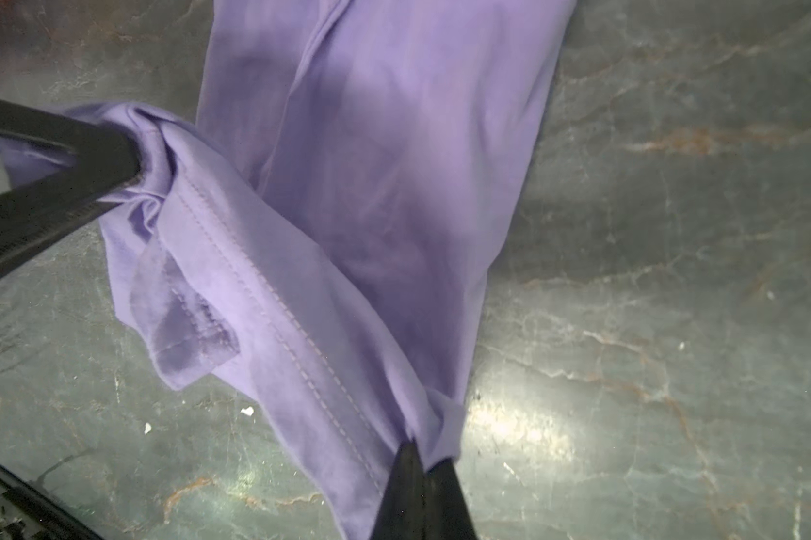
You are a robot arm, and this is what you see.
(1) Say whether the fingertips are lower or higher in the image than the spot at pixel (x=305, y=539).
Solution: Higher
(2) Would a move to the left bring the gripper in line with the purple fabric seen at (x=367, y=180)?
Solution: Yes
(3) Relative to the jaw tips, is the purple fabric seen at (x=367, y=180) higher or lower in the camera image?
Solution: Higher
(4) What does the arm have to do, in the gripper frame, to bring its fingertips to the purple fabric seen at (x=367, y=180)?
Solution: Left 0.029 meters, up 0.053 meters, forward 0.104 meters
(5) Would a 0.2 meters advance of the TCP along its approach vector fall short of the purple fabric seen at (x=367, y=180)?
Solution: No
